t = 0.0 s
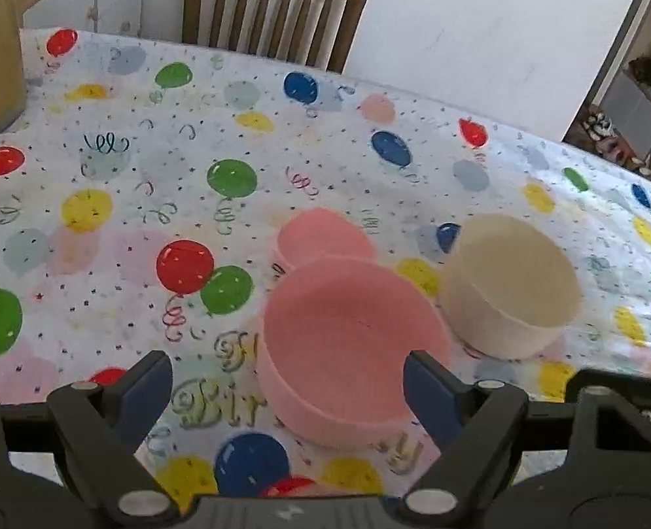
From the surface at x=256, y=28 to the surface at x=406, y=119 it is 30 inches.
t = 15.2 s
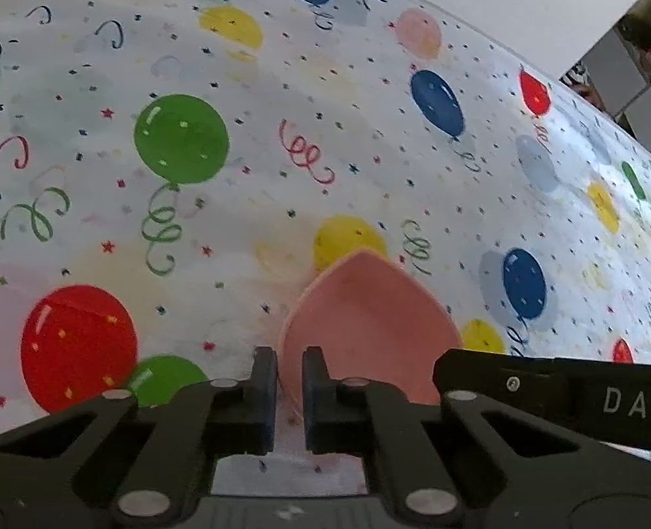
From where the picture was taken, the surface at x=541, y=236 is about 12 inches away.
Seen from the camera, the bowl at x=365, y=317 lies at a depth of 8 inches.
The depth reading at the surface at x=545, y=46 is 43 inches.
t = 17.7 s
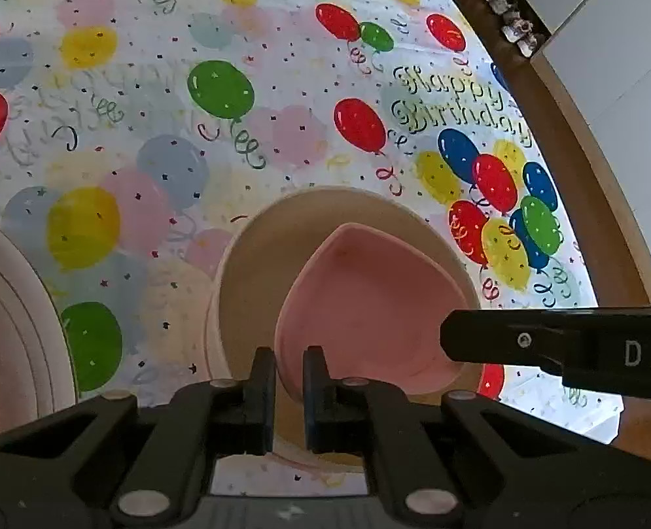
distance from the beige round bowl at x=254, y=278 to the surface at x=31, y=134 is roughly 7 inches
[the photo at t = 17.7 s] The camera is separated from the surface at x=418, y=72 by 16 inches.
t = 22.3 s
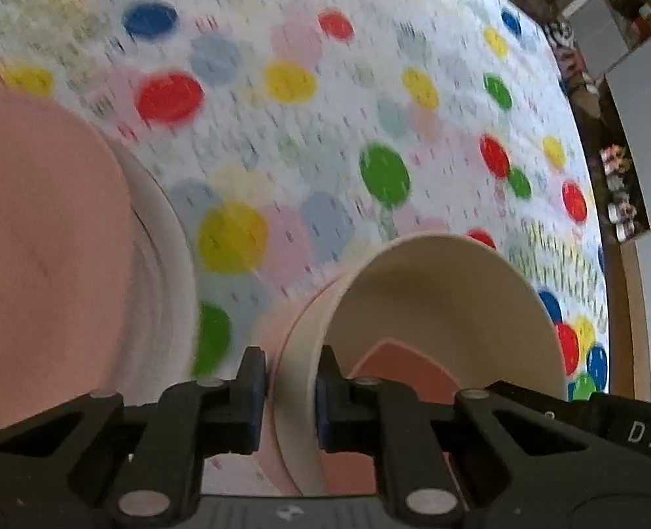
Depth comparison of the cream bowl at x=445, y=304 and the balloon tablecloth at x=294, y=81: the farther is the balloon tablecloth.
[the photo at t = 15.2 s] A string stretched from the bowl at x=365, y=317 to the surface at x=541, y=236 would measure 7 inches.
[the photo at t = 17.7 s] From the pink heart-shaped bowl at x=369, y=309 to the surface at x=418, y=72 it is 12 inches.
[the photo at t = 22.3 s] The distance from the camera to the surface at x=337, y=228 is 13 inches.
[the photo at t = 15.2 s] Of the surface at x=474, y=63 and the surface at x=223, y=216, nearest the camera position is the surface at x=223, y=216.
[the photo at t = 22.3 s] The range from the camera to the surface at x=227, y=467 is 10 inches.
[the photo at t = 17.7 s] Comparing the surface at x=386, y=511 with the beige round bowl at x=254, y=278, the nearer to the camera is the surface at x=386, y=511.
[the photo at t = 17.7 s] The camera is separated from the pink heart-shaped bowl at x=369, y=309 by 7 inches.
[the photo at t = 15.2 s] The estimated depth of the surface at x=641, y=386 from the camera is 3 inches.
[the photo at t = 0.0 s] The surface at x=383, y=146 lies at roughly 20 inches from the camera.
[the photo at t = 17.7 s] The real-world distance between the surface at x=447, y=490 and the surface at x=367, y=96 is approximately 13 inches.
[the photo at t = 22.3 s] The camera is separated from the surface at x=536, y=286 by 16 inches.
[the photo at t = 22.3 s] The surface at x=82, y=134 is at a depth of 9 inches.
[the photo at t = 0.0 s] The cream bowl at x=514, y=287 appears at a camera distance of 14 inches.
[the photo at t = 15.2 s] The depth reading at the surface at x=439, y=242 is 10 inches.
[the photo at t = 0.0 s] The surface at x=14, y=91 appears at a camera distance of 15 inches.
